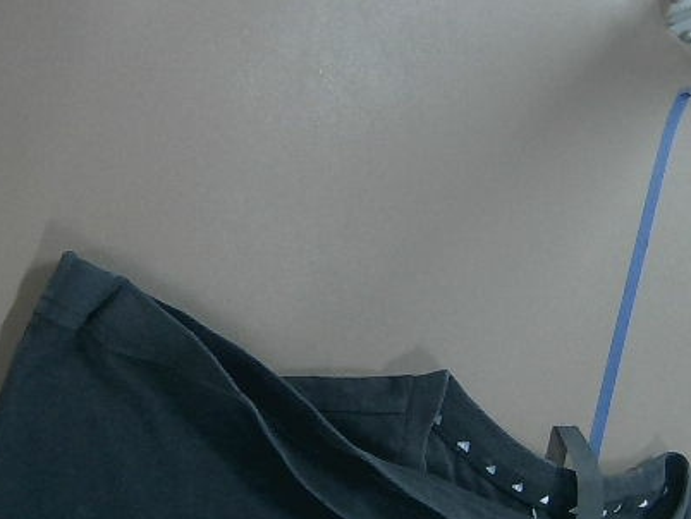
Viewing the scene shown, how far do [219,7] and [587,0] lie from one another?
23.6 cm

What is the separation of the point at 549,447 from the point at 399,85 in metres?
0.197

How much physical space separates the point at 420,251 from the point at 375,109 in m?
0.069

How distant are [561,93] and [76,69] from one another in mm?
265

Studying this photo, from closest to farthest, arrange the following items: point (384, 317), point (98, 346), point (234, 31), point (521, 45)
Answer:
point (98, 346) → point (234, 31) → point (384, 317) → point (521, 45)

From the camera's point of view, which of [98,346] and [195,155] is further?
[195,155]

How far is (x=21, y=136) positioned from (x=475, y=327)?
22.6cm

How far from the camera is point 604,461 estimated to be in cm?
43.7

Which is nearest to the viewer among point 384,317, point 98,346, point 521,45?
point 98,346

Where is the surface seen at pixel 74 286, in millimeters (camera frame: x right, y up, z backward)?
(-97, -10, -280)

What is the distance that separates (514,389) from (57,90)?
256 millimetres

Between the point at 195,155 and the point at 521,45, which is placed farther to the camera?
the point at 521,45

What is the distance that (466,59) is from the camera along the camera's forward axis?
16.05 inches

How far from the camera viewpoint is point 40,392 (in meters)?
0.271

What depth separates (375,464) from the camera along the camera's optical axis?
0.330 m

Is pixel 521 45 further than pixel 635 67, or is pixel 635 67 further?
pixel 635 67

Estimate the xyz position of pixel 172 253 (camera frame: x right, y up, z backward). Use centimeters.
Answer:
(-6.7, 0.2, -30.7)

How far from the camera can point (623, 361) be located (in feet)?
1.484

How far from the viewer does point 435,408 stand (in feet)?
1.177

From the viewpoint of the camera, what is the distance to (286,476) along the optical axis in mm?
321

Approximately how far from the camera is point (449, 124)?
0.397 meters

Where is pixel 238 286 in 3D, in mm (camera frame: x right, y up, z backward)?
(-44, -11, -323)

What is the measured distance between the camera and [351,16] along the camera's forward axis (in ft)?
1.212
